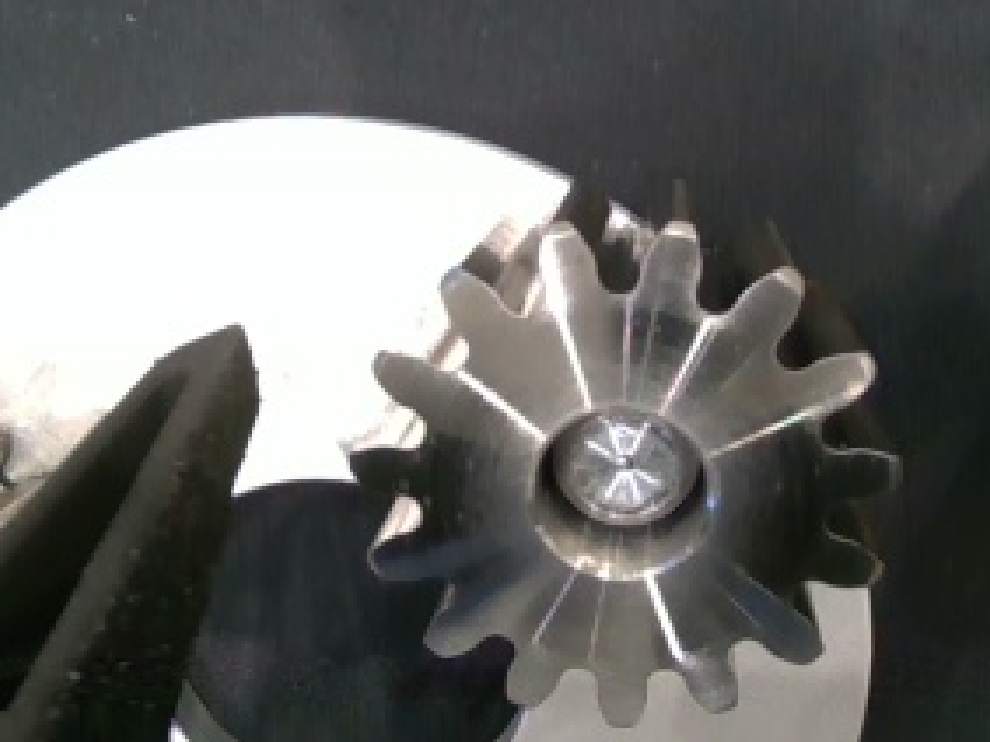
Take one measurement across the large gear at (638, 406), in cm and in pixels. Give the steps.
Actual size ≈ 4.1 cm
Opposite edges: (581, 666), (680, 222)
Size in pixels = sqrt((680 - 581)^2 + (666 - 222)^2) = 455 px
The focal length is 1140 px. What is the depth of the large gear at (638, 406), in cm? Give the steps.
Distance = focal length * actual size / size in pixels = 1140 * 4.1 / 455 = 10.3 cm
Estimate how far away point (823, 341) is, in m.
0.102
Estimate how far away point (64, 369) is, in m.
0.140
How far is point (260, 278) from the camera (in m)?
0.135
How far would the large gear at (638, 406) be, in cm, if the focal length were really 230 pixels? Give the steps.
Distance = focal length * actual size / size in pixels = 230 * 4.1 / 455 = 2.1 cm
